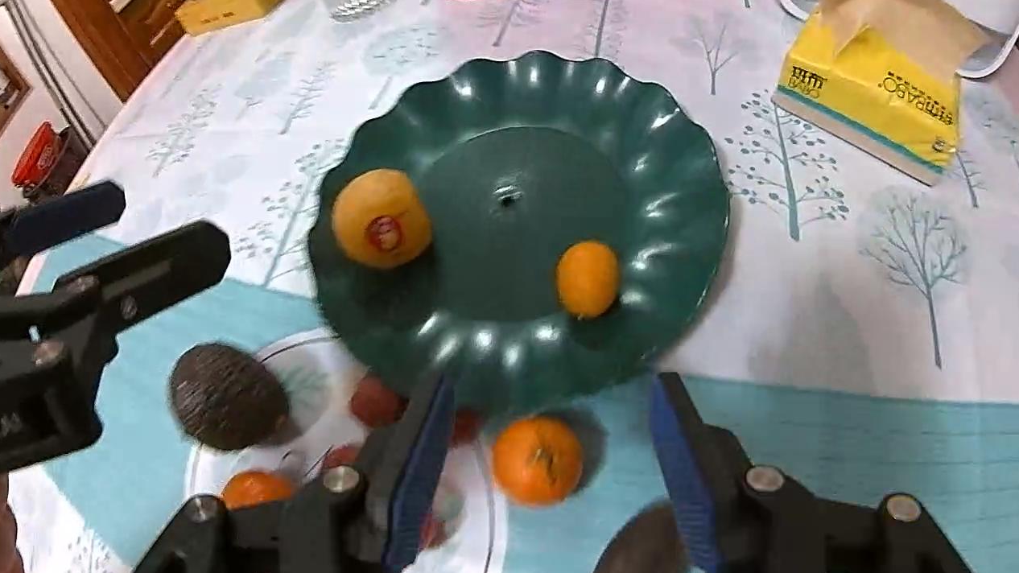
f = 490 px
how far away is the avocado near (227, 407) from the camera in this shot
19.7 centimetres.
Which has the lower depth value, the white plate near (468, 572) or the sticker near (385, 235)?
The white plate.
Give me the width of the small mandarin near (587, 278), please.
3.1 centimetres.
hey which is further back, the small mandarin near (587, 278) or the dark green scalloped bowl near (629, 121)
The dark green scalloped bowl.
